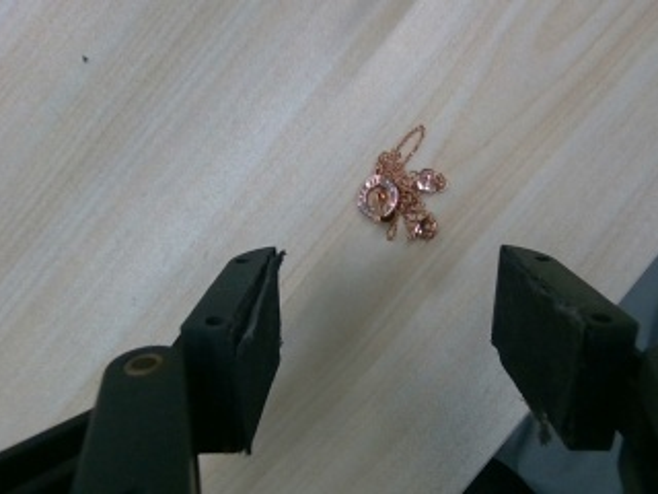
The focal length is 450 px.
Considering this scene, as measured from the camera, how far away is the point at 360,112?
5.15 inches

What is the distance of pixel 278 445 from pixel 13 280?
0.092 meters

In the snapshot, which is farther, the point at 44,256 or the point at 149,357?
the point at 44,256

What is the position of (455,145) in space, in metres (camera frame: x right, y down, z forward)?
(0.037, -0.030, 0.129)

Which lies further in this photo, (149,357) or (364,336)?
(364,336)

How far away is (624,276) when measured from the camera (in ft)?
0.415

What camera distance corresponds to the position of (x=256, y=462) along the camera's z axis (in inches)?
5.24

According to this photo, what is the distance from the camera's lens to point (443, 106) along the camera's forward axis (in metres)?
0.129

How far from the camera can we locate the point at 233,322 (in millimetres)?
71

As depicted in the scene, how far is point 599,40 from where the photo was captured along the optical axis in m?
0.127

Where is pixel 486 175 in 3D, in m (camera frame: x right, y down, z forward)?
(0.046, -0.021, 0.129)

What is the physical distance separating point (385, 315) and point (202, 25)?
10.1 cm

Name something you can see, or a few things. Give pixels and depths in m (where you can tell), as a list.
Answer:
- pale table (124,155): 0.135 m
- rose-gold chain necklace (397,194)

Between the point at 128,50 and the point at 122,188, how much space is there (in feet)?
0.134

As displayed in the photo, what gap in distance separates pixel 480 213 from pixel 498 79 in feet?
0.131

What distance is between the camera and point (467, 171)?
12.9cm

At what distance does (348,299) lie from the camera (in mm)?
131
